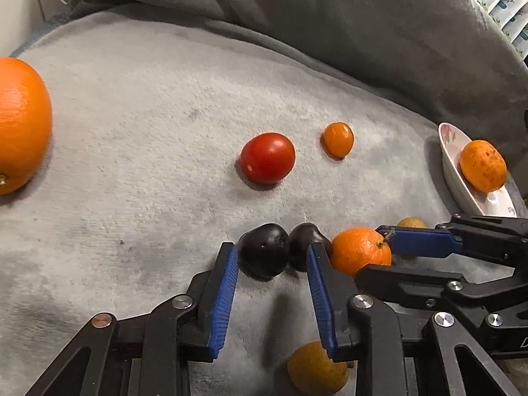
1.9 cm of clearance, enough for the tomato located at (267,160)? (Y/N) N
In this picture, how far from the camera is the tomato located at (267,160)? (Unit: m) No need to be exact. about 0.15 m
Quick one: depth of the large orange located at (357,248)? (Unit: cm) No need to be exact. about 13 cm
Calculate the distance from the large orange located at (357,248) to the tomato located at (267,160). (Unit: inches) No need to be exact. about 3 in
